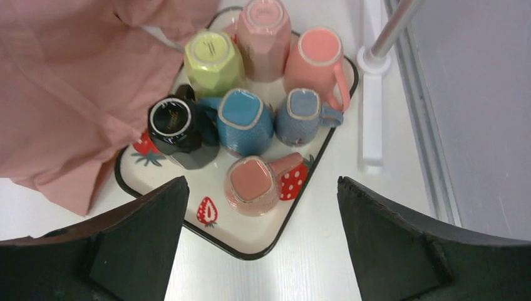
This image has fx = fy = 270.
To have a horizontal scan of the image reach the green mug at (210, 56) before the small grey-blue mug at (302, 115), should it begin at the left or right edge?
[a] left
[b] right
a

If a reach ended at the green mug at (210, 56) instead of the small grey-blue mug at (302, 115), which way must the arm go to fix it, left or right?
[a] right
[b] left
a

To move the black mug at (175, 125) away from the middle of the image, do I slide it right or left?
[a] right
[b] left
b

